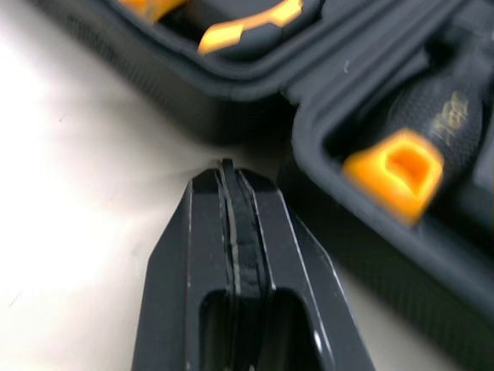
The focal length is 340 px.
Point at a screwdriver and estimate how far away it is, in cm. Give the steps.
Pixel: (428, 136)
Endpoints: (400, 92), (476, 152)
Size in pixels = sqrt((476 - 400)^2 + (152 - 92)^2) = 97 px
True size ≈ 2.5 cm
Depth = focal length * true size / size in pixels = 340 * 2.5 / 97 = 8.8 cm
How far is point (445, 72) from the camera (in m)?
0.10
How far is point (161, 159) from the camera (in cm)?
10.1
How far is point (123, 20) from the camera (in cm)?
9.0
